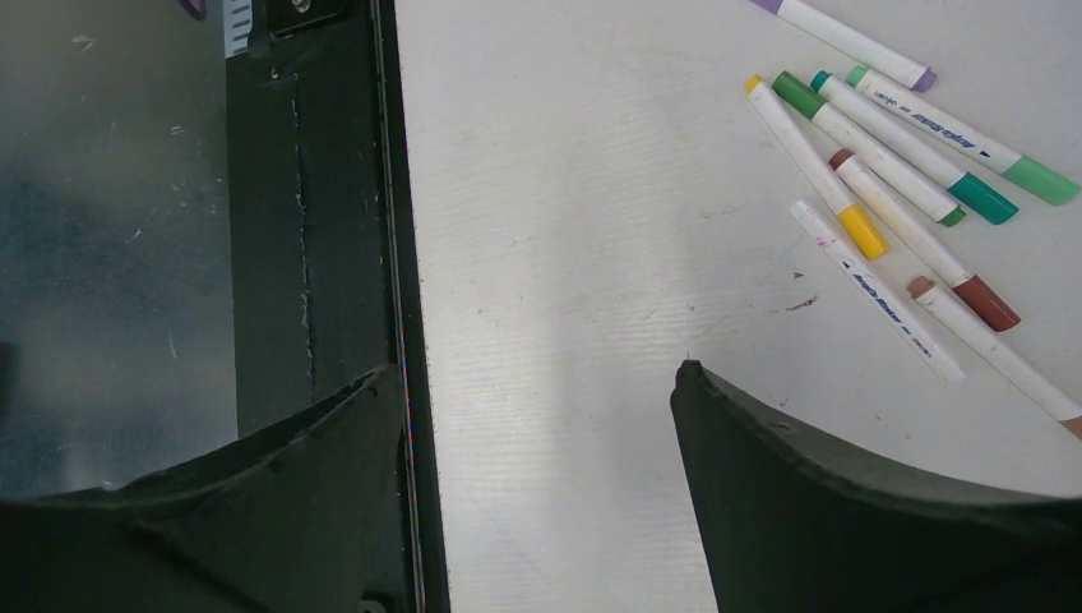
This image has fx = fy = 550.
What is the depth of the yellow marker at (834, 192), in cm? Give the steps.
True size ≈ 12.3 cm
Edge pixels: (751, 79), (881, 255)
Size in pixels = √((881 − 751)² + (255 − 79)²) = 219 px
Distance from the camera = focal length × true size ÷ size in pixels = 550 × 12.3 ÷ 219 = 30.9 cm
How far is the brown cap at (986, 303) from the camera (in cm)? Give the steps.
True size ≈ 3.1 cm
Edge pixels: (965, 283), (1010, 327)
Size in pixels = √((1010 − 965)² + (327 − 283)²) = 63 px
Distance from the camera = focal length × true size ÷ size in pixels = 550 × 3.1 ÷ 63 = 27.1 cm
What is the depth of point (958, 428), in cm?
28.2
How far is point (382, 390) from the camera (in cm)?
13.0
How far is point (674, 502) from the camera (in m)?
0.318
